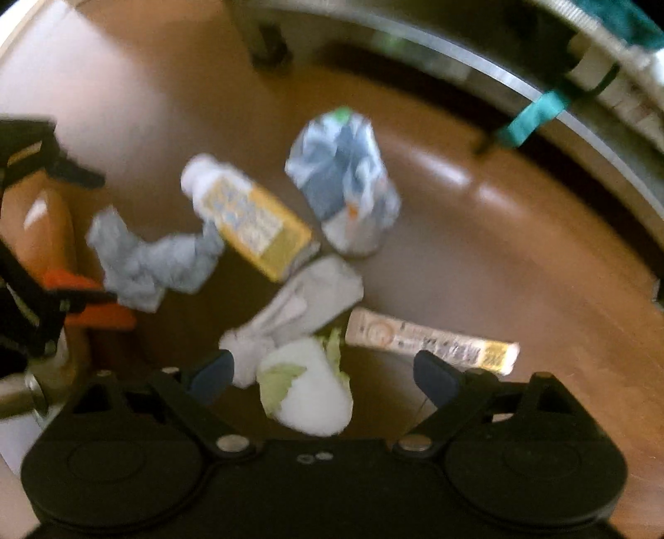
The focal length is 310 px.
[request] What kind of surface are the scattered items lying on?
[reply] They are lying on a shiny brown floor that looks like wood.
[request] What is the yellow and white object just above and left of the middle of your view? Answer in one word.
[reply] Bottle
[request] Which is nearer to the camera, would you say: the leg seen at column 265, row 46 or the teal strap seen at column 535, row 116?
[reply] The teal strap
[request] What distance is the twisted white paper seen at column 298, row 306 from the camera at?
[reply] Approximately 22.8 centimeters
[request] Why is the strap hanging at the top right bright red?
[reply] The strap at the top right is teal, not red.
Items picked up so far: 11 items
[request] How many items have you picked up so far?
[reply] I have picked up 11 items so far.
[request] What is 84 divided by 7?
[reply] It's 12.
